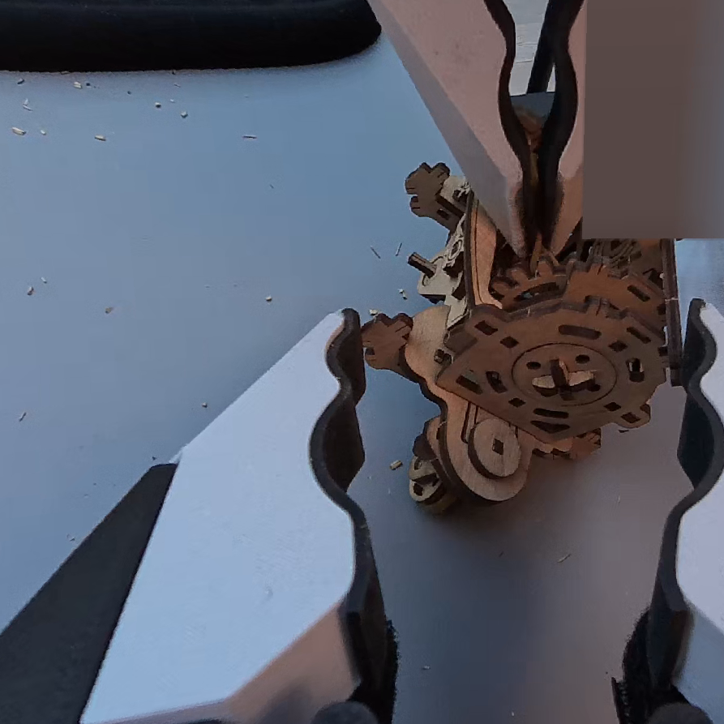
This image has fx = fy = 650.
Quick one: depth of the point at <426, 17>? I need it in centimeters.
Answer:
11.8
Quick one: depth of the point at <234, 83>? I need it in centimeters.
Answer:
28.0
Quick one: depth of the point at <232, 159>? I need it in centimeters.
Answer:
25.5
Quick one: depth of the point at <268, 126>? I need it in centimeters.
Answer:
26.7
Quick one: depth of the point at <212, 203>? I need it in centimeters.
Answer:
24.2
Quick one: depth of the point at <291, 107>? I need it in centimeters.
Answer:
27.4
